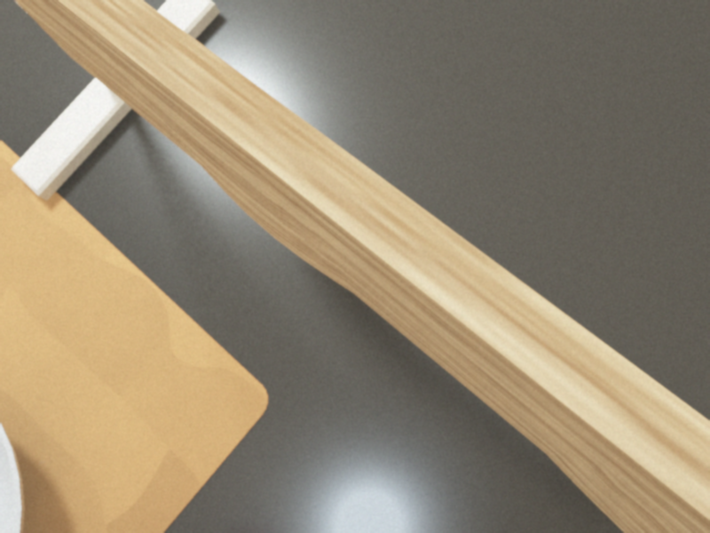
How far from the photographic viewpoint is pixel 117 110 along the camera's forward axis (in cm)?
41.8

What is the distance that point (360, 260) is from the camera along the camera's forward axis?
0.136 metres

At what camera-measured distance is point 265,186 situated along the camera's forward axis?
0.147 m

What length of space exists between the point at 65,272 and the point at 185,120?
11.35 inches

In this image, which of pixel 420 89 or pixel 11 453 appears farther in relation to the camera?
pixel 420 89

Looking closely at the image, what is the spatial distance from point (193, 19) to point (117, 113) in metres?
0.075

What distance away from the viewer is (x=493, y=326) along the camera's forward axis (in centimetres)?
10.6

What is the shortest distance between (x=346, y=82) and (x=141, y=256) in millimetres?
157

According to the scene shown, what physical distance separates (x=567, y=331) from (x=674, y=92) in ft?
0.991

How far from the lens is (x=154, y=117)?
0.697ft

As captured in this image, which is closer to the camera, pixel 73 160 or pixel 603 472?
pixel 603 472

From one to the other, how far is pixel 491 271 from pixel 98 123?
0.365m

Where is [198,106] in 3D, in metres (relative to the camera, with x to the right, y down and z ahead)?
(-0.030, -0.031, 0.130)

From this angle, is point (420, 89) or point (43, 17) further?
point (420, 89)

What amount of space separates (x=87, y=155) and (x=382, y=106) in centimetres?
18.5

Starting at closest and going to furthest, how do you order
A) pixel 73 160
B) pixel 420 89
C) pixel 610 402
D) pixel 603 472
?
1. pixel 610 402
2. pixel 603 472
3. pixel 420 89
4. pixel 73 160

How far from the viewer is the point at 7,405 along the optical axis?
38.8 cm

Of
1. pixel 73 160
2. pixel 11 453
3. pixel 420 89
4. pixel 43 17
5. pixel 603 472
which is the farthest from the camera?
pixel 73 160

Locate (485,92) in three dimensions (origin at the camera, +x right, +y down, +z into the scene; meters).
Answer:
(0.073, -0.096, 0.378)

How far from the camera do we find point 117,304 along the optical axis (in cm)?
39.1

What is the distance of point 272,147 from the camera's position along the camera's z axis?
0.404 ft

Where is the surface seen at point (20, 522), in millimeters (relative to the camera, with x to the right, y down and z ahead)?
(-161, 123, 327)

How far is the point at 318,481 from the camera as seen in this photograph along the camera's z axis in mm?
338
